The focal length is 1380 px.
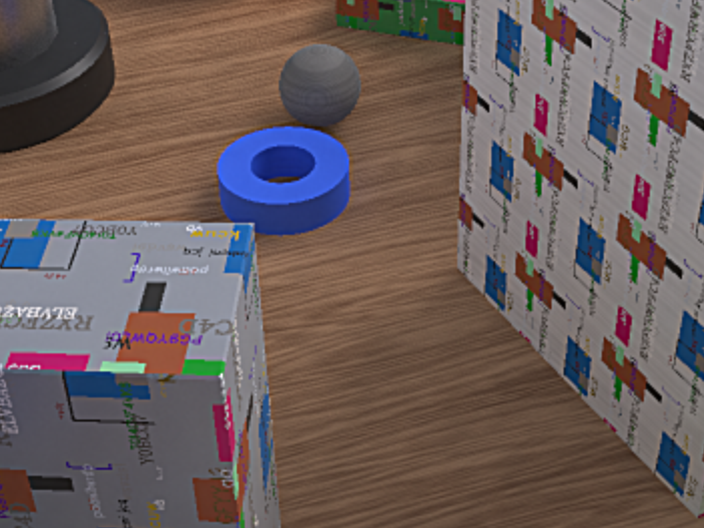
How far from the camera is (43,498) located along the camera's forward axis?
0.368 meters

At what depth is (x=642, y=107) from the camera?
0.468 meters

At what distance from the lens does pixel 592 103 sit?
1.621ft

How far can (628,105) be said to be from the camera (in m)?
0.475

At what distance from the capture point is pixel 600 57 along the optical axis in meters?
0.480

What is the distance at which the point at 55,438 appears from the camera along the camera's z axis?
1.154ft
